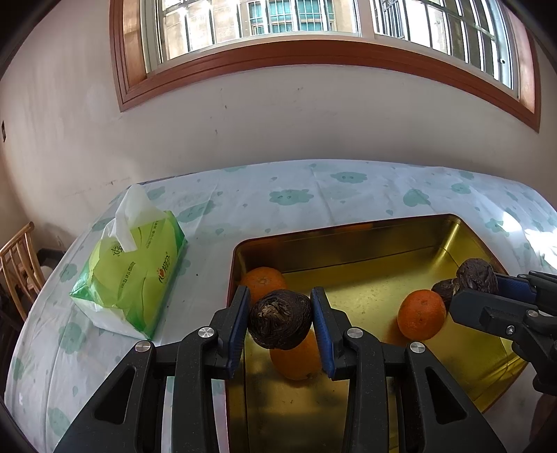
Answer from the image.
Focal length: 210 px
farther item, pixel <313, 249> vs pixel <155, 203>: Pixel <155, 203>.
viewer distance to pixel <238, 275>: 16.3 cm.
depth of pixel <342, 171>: 37.5 cm.
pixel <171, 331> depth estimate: 16.1 cm.
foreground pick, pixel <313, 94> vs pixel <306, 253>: Pixel <306, 253>.
